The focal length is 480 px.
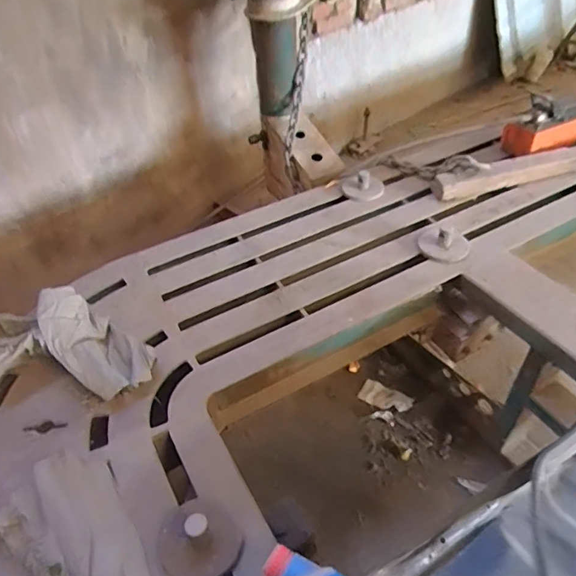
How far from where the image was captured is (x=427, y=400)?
1596 millimetres

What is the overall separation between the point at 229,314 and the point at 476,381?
3.355ft

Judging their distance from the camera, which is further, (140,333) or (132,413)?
(140,333)

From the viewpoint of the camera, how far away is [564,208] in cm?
143.6

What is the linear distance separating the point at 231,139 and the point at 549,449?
206.0 centimetres

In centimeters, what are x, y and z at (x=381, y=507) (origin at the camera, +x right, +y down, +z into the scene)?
(26.7, 62.5, 138.3)

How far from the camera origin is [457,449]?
1.472m

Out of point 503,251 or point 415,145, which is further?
point 415,145

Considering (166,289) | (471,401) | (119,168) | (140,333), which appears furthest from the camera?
(119,168)

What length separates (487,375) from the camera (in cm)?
173.1

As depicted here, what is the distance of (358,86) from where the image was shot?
105.77 inches

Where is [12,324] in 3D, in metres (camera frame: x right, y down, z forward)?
(-0.617, 0.083, 1.081)

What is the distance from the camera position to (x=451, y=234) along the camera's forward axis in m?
1.306

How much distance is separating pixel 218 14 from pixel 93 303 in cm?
156.4

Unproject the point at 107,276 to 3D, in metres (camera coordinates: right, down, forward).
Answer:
(-0.503, -0.032, 1.346)

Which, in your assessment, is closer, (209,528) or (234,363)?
(209,528)

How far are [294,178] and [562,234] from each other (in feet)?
3.003

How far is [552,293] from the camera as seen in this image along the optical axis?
117.0 cm

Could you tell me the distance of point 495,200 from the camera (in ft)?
4.842

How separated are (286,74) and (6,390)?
56.10 inches

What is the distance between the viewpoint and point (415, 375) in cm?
167.1

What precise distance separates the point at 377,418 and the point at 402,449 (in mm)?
122

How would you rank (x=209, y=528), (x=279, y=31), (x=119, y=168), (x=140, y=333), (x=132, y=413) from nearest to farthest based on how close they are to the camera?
1. (x=209, y=528)
2. (x=132, y=413)
3. (x=140, y=333)
4. (x=279, y=31)
5. (x=119, y=168)
